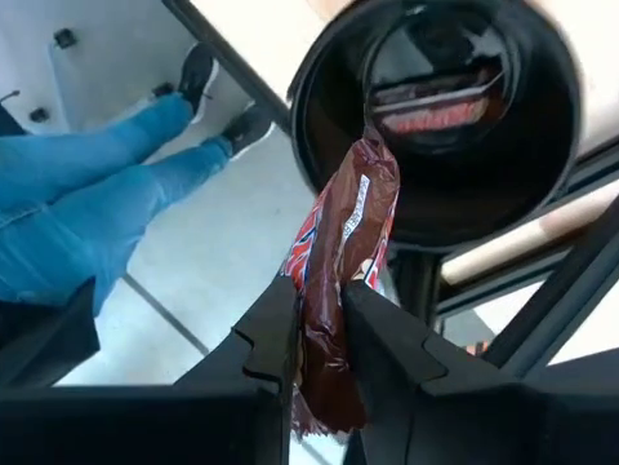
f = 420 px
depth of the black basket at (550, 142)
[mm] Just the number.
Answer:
233
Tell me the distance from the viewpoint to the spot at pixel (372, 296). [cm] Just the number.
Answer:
9.4
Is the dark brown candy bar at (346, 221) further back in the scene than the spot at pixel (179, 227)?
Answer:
No
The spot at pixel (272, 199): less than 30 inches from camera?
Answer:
No
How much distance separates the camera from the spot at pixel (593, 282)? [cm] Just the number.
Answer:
22.8
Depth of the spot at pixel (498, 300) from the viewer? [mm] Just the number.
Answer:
396
